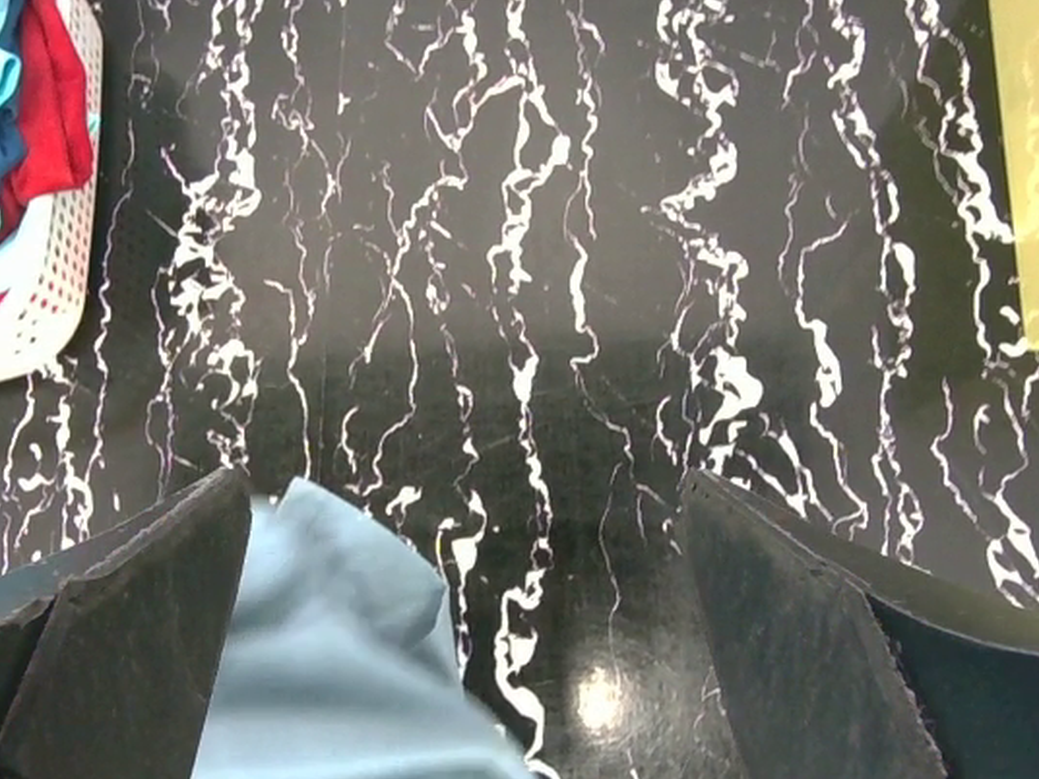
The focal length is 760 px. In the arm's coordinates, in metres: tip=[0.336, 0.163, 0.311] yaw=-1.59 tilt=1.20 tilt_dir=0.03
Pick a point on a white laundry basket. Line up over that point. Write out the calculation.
White laundry basket: at (31, 324)
Going straight down, the gripper lands at: (541, 594)
Error right in the image ≈ -0.291 m
Error up in the image ≈ 0.154 m
Image right, in the arm's axes = (cos(yaw), sin(yaw)) = (cos(-1.59), sin(-1.59)) = (-0.019, -1.000)
Image up, in the arm's axes = (-sin(yaw), cos(yaw)) = (1.000, -0.019)
Move = error right × image right + error up × image up = -0.291 × (-0.019, -1.000) + 0.154 × (1.000, -0.019) = (0.160, 0.288) m
Target = tip + move = (0.336, 0.163) + (0.160, 0.288) = (0.496, 0.451) m
Distance to move = √(0.160² + 0.288²) = 0.329 m
Lined up already (within 0.02 m)? 0.329 ≥ 0.02, so no
